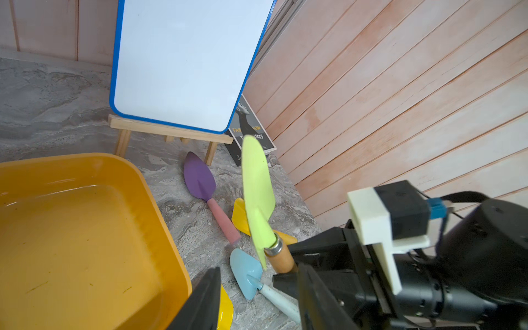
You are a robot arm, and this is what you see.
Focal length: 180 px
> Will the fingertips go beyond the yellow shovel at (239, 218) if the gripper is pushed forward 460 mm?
yes
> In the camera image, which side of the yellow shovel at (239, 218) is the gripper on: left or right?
right
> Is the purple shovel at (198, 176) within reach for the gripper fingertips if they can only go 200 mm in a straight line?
no
